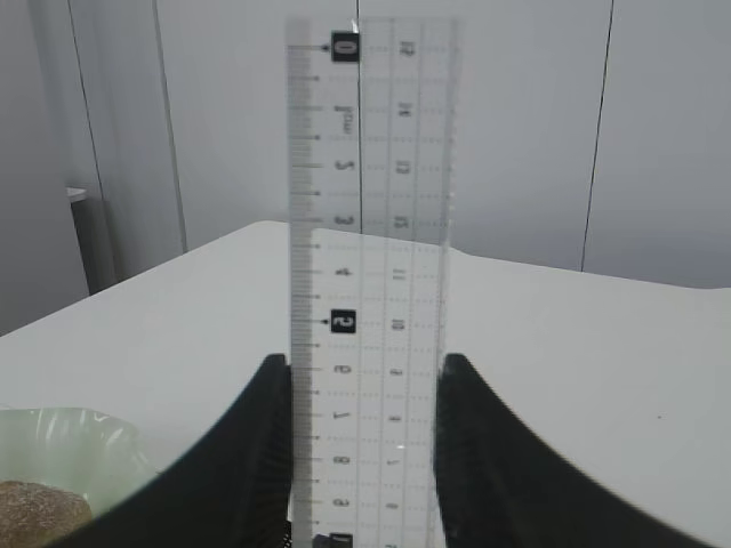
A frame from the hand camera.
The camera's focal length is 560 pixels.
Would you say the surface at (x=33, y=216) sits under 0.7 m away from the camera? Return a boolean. false
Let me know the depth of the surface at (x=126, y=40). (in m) about 1.264 m
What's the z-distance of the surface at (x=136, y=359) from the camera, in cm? about 64.7 cm
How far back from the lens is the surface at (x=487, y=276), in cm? about 83.0 cm
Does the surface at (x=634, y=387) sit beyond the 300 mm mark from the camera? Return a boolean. true
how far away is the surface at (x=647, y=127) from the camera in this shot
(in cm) about 83.5 cm
